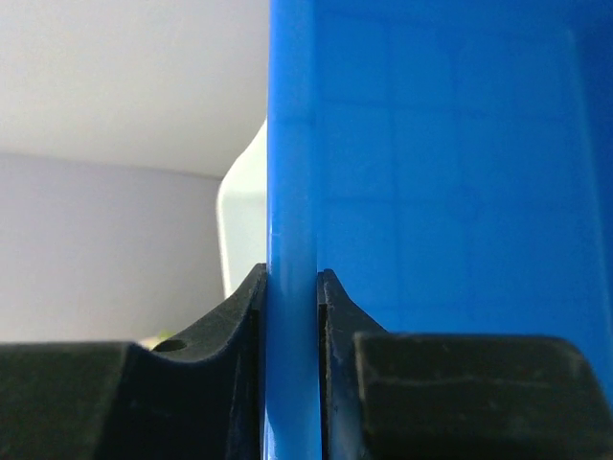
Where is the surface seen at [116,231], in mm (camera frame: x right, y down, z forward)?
(-458, 10, 869)

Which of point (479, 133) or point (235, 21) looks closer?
point (479, 133)

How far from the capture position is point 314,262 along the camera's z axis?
131 mm

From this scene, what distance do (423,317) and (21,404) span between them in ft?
0.64

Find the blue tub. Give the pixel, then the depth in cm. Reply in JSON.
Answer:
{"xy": [450, 144], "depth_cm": 21.5}

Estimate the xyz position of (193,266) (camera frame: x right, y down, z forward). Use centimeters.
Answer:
(-30.4, 10.0, 95.5)

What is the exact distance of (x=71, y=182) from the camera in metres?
0.83

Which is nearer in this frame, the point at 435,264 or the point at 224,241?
the point at 435,264

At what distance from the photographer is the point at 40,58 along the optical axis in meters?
0.49

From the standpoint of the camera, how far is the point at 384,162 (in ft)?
0.68

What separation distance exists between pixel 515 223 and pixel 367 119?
105 mm

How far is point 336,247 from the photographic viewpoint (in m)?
0.20

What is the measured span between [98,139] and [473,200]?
76.5 cm

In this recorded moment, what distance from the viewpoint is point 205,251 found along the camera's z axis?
0.97 meters

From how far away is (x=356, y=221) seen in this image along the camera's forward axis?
0.20 m

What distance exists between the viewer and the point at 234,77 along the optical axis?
542 mm

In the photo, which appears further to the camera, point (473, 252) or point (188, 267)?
point (188, 267)

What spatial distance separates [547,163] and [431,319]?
0.388ft
